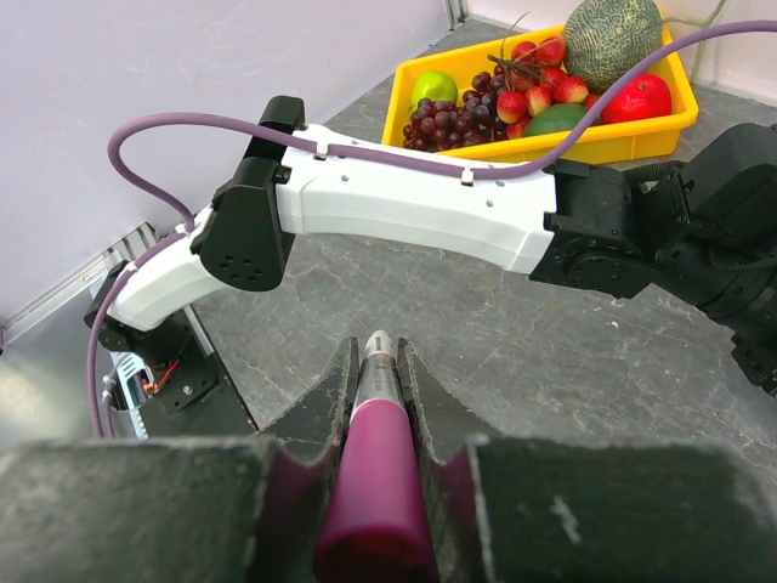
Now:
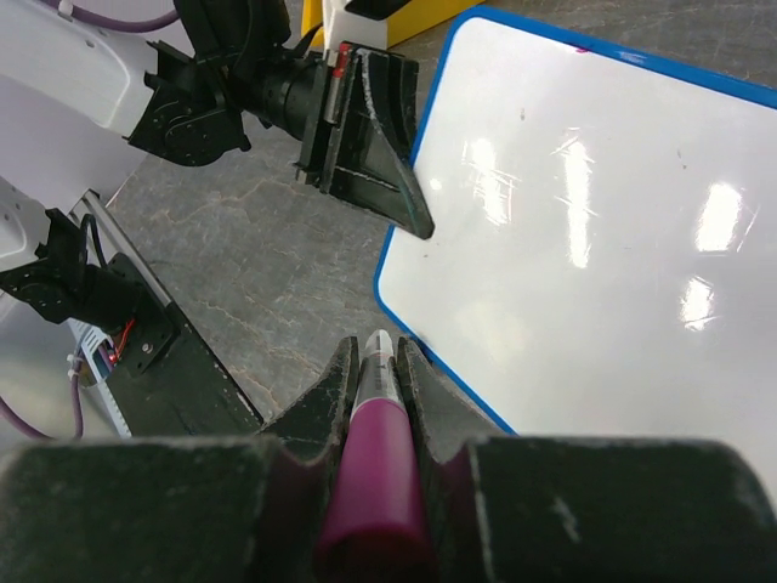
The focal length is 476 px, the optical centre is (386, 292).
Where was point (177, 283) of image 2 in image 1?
[222, 336]
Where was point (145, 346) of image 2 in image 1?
[185, 388]
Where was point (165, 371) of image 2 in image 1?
[200, 414]
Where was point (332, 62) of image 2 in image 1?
hidden
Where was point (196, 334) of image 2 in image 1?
[233, 387]
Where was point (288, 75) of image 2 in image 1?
hidden
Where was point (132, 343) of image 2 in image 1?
[173, 381]
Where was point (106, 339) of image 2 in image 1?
[143, 369]
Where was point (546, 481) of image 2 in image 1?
on the gripper
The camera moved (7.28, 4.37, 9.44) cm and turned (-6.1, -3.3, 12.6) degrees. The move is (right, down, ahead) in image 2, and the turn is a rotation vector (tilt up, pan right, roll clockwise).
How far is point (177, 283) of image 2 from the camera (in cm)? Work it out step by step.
Same point in image 1: (222, 336)
Lens distortion: small
With the camera's turn undone = (222, 336) rotated by (6.1, 3.3, -12.6) degrees = (261, 316)
Parallax in x = 261 - 177 = 84 px
Pixels from centre = 261 - 386 = -125 px
Depth = (focal length * move right - pixels from centre * move ahead) / parallax = (476 * 7.28 - (-125) * 9.44) / 84 = (3465.28 - (-1180)) / 84 = 4645.28 / 84 = 55.3 cm
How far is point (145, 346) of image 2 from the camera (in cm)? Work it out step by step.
Same point in image 1: (185, 388)
Lens distortion: small
With the camera's turn undone = (185, 388) rotated by (6.1, 3.3, -12.6) degrees = (239, 372)
Parallax in x = 239 - 145 = 94 px
Pixels from centre = 239 - 386 = -147 px
Depth = (focal length * move right - pixels from centre * move ahead) / parallax = (476 * 7.28 - (-147) * 9.44) / 94 = (3465.28 - (-1387.68)) / 94 = 4852.96 / 94 = 51.6 cm
